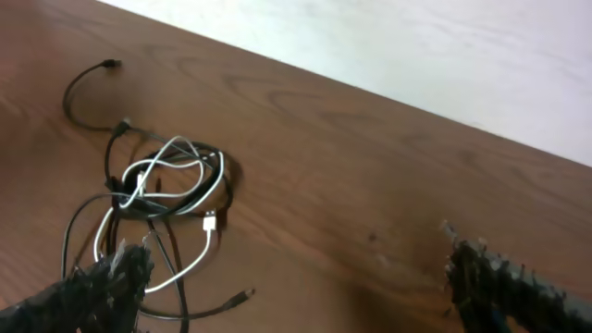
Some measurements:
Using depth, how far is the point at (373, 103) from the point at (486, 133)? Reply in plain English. They're about 197 mm apart.
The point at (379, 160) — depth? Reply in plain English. Looks like 453 mm.
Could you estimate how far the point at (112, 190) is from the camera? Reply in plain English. Somewhere near 361 mm.
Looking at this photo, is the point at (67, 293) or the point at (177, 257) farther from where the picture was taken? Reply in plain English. The point at (177, 257), I'd say.
